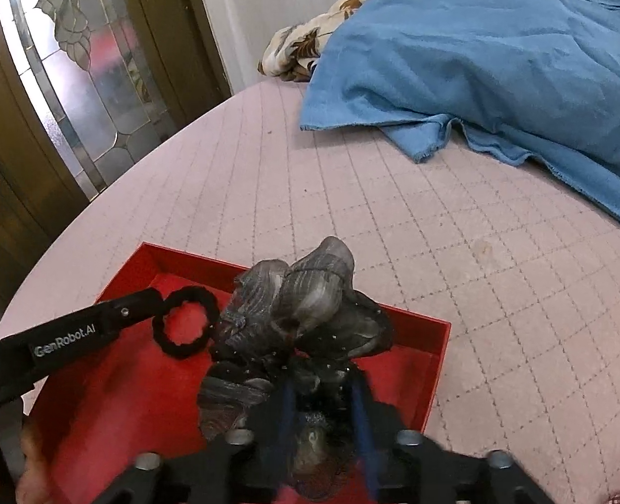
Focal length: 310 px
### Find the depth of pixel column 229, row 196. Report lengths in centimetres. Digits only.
31.2

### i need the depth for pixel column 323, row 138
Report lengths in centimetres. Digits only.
36.6

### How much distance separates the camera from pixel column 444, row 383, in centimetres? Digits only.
14.8

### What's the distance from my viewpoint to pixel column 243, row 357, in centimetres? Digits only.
12.2

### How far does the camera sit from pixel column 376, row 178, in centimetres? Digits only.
28.9

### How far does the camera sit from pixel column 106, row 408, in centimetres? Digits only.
15.8

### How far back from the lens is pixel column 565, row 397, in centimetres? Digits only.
12.0

